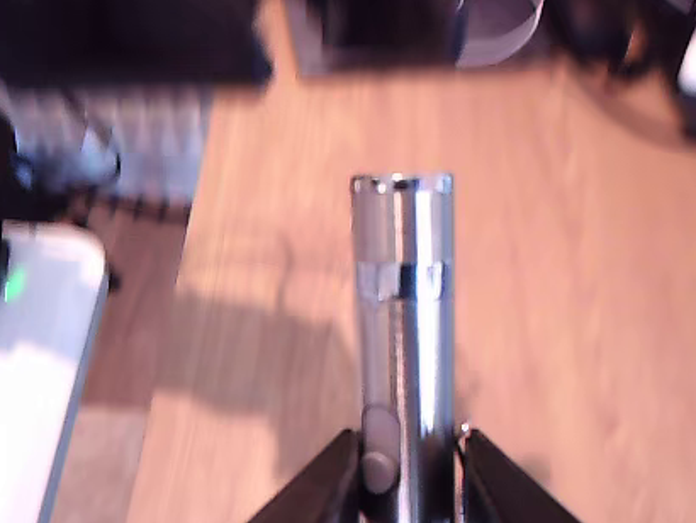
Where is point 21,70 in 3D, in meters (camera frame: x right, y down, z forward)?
(-0.069, -0.040, 0.171)

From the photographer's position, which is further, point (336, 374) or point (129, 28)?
point (336, 374)

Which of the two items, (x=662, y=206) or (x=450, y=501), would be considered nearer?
(x=450, y=501)

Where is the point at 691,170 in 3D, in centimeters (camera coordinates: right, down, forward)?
(27.7, -7.4, 61.2)

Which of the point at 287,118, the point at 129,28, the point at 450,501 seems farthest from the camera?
the point at 287,118

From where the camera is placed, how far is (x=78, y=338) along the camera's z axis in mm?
487

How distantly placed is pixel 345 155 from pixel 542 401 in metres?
0.239

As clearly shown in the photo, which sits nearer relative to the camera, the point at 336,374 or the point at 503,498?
the point at 503,498

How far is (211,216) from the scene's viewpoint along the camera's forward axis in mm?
549

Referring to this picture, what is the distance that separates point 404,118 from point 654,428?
0.998 feet

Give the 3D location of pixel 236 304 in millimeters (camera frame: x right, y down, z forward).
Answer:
(-72, 28, 508)

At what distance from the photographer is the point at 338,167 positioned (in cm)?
58.6

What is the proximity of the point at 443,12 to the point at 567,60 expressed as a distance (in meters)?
0.590

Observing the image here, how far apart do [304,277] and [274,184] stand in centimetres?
8.6

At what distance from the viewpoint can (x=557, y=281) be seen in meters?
0.537

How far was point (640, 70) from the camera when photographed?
2.197ft

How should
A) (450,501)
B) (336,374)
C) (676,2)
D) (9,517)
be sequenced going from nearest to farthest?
(450,501) → (9,517) → (336,374) → (676,2)

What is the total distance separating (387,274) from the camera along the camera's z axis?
0.117 metres

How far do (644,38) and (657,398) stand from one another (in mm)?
355

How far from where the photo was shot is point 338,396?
473mm

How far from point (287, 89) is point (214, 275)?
19.0 cm

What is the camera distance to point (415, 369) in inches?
4.66

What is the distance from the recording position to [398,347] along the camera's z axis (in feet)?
0.387
